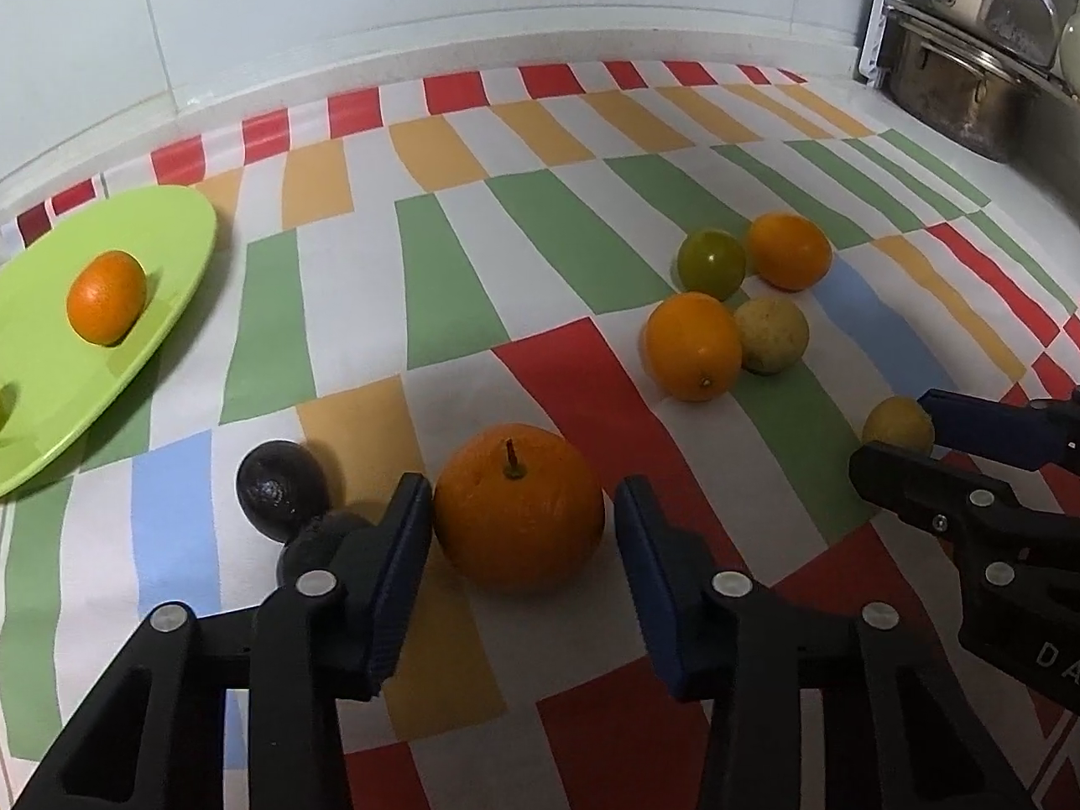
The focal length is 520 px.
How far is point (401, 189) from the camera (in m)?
0.255
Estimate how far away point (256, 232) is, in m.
0.234
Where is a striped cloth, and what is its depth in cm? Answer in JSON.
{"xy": [446, 257], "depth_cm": 21.3}
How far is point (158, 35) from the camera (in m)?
0.237
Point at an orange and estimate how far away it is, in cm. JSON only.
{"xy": [517, 496], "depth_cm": 10.3}
